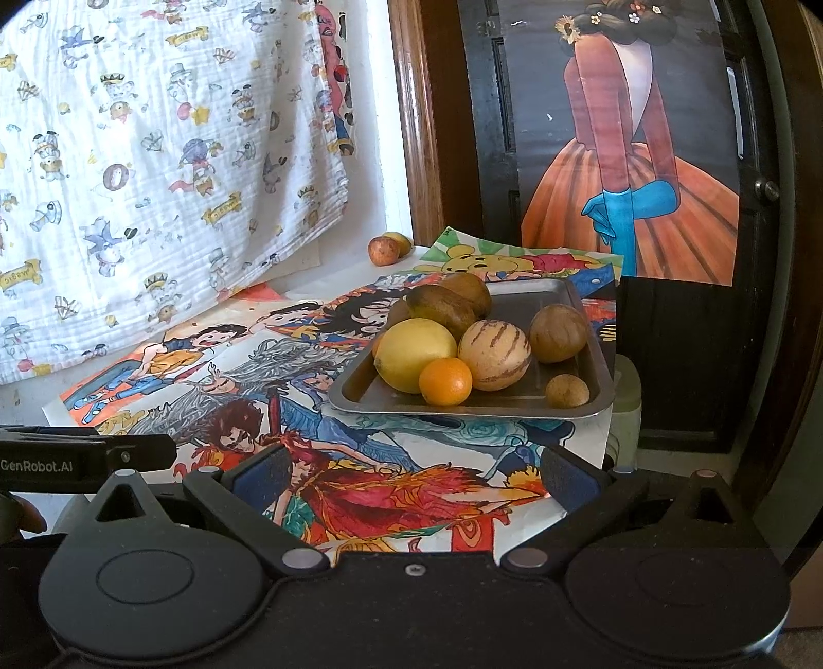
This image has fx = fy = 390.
Operator: The small orange — how wide is it in reality in cm?
Robot: 3.4
Operator: What distance separates the striped melon from the camera in cm?
Robot: 25.2
Operator: What's farther from the viewpoint: the metal tray or the lemon?
Robot: lemon
Operator: What's the camera depth reading for the small brown fruit in cm?
Robot: 22.6
Operator: i need the depth for the small orange
[cm]
Robot: 24.1
